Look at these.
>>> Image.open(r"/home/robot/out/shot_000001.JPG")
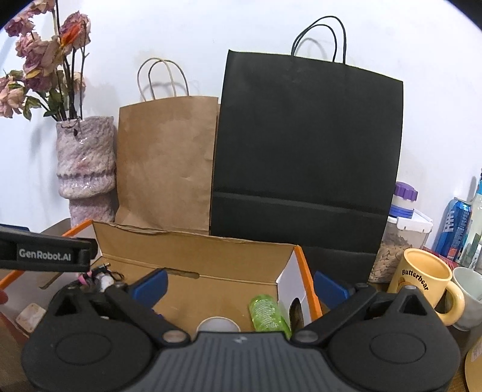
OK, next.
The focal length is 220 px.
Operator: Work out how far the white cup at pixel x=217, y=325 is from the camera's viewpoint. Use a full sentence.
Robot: Relative to the camera, the white cup at pixel x=217, y=325 sits at a depth of 209 mm.
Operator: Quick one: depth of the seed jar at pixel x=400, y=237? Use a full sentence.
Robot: The depth at the seed jar at pixel x=400, y=237 is 287 mm.
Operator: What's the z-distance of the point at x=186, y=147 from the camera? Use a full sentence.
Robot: The camera is separated from the point at x=186, y=147 by 333 mm.
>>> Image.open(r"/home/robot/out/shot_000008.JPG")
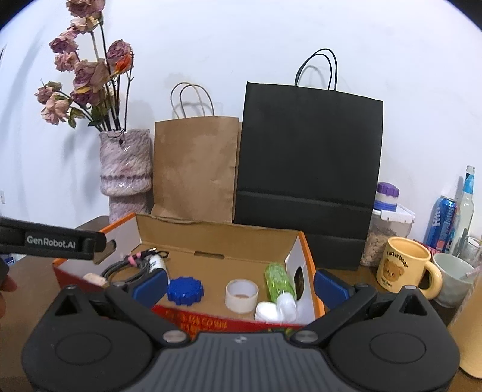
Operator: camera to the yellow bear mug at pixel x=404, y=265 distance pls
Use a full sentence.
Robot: The camera is separated from the yellow bear mug at pixel x=404, y=265 by 300 mm.
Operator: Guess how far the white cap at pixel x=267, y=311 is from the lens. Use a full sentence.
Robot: The range from the camera to the white cap at pixel x=267, y=311 is 256 mm.
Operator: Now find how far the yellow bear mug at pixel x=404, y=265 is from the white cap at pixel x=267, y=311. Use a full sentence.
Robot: The segment joining the white cap at pixel x=267, y=311 and the yellow bear mug at pixel x=404, y=265 has a length of 250 mm.
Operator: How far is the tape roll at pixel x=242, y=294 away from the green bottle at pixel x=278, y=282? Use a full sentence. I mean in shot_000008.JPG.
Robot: Taking depth into account, the tape roll at pixel x=242, y=294 and the green bottle at pixel x=278, y=282 are 55 mm apart.
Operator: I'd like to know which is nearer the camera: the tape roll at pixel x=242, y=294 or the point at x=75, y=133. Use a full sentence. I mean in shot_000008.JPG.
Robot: Of the tape roll at pixel x=242, y=294 and the point at x=75, y=133, the shallower in depth is the tape roll at pixel x=242, y=294.
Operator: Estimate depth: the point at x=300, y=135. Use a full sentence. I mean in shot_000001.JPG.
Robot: The image puts the point at x=300, y=135 at a depth of 264 mm.
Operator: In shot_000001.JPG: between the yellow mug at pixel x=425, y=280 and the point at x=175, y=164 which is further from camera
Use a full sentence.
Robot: Checking the yellow mug at pixel x=425, y=280 against the point at x=175, y=164, the farther from the camera turns out to be the point at x=175, y=164.
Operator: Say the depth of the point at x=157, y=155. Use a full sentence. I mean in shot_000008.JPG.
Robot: The depth of the point at x=157, y=155 is 483 mm.
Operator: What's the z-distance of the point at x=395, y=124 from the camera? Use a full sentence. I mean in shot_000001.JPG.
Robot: The depth at the point at x=395, y=124 is 231 mm.
